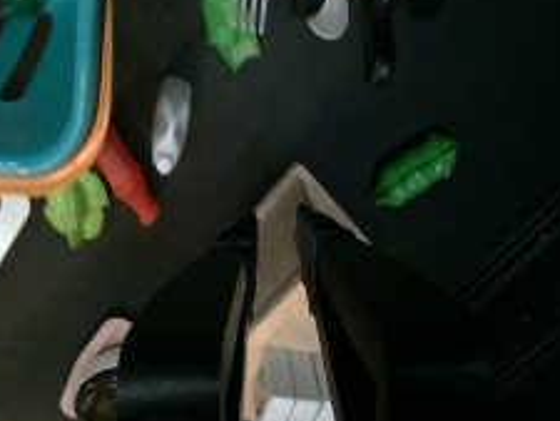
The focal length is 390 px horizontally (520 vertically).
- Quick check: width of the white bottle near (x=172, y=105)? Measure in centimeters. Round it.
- Probably around 3 cm.
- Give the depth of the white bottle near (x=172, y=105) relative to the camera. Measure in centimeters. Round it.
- Roughly 31 cm from the viewpoint.
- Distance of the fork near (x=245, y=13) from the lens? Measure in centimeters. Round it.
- Its depth is about 30 cm.
